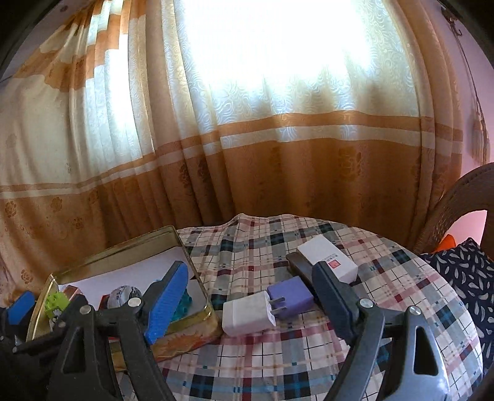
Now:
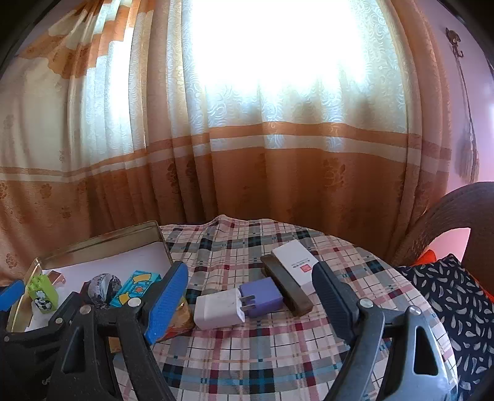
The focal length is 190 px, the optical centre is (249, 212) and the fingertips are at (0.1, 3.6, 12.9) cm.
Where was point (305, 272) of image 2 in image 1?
[333, 268]
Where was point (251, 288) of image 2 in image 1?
[279, 290]
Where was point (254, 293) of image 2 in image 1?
[284, 295]
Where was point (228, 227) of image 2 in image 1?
[248, 225]
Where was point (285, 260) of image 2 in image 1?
[312, 257]
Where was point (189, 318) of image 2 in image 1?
[217, 326]
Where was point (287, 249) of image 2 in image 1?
[312, 244]
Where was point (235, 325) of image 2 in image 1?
[266, 329]
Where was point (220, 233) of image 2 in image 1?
[240, 233]
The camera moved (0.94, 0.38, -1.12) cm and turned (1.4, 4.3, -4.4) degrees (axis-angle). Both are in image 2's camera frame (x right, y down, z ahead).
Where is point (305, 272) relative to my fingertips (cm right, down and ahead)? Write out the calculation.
Same point in image 1: (333, 268)
Lens distortion: too large to triangulate
Depth ~ 20.2 cm
Right of the camera ~ 6.4 cm
Down from the camera ~ 6.8 cm
Offset = (right, down, depth) - fingertips = (6.4, 6.8, 20.2) - (0.1, 3.6, 12.9) = (6.3, 3.2, 7.3) cm
Between the fingers? no
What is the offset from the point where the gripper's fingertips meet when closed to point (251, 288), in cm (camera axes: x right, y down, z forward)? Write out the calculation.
Same point in image 1: (279, 290)
Lens distortion: small
Without the rotation = (279, 290) rotated by (-1.4, -4.3, 4.4) degrees = (259, 296)
Disparity in x = 259 - 251 = 8 px, too small to triangulate
Depth ~ 19.4 cm
Right of the camera ~ 0.3 cm
Down from the camera ~ 8.2 cm
Offset = (right, down, depth) - fingertips = (0.3, 8.2, 19.4) - (0.1, 3.6, 12.9) = (0.2, 4.6, 6.5) cm
Between the fingers? no
